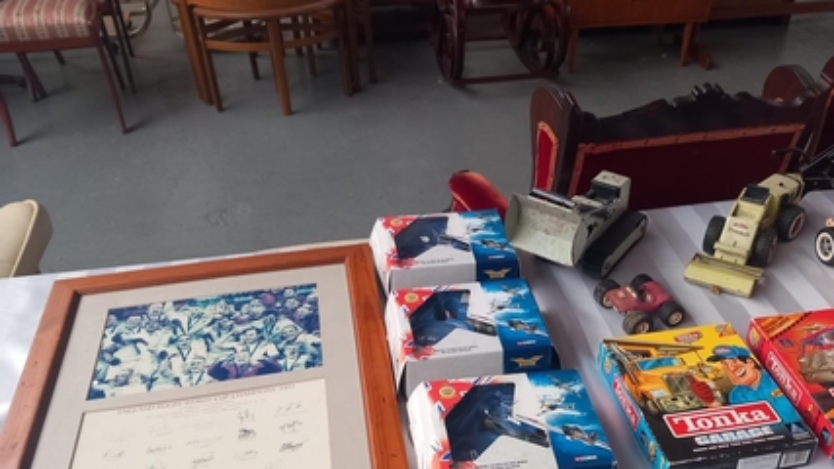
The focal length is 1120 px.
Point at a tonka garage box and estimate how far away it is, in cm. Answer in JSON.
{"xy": [702, 405], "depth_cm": 142.6}
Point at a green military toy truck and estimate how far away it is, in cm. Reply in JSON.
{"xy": [772, 215], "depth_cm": 176.9}
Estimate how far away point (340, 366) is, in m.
1.53
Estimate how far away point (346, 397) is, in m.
1.48
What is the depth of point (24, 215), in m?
2.08
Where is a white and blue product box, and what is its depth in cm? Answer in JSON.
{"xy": [508, 446], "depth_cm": 134.0}
